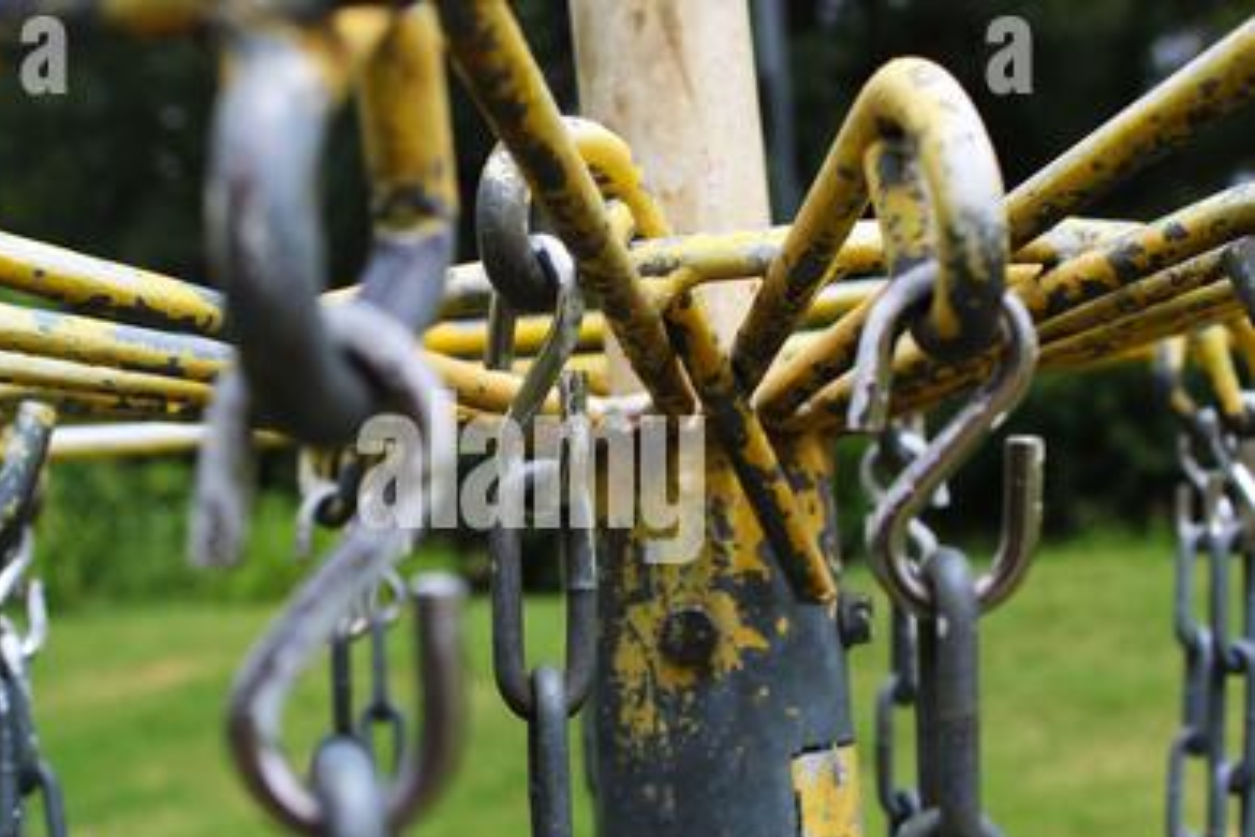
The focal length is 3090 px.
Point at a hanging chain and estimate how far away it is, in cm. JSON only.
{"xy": [941, 635], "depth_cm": 59.6}
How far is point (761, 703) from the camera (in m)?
0.83
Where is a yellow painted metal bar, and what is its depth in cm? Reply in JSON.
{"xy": [1050, 294], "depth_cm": 72.3}
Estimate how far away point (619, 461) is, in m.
0.81
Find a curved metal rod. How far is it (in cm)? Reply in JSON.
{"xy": [345, 600], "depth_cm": 44.6}
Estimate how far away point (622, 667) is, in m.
0.84
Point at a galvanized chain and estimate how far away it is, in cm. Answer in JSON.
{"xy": [574, 532], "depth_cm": 69.4}
